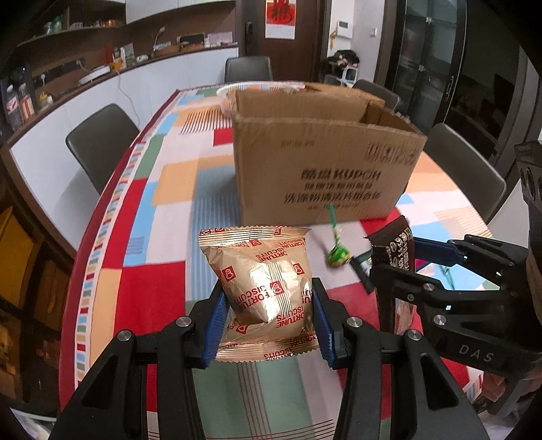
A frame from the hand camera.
<question>Tell me the distance from the viewpoint to the spot at pixel (393, 84). (in cm)</question>
<answer>130.3 cm or so.</answer>
<question>Who is nearer to the camera, the spot at pixel (427, 177) or the spot at pixel (388, 336)?</question>
<answer>the spot at pixel (388, 336)</answer>
<question>What's the camera depth reading for the spot at pixel (351, 302), in cm?</question>
<answer>Estimated at 21.8 cm.</answer>
<question>Estimate depth: the spot at pixel (157, 205). (in cm)</question>
<answer>About 30.8 cm from the camera.</answer>
<question>For this image, determine the depth of the spot at pixel (357, 116). (in cm)</question>
<answer>Roughly 29.4 cm from the viewpoint.</answer>
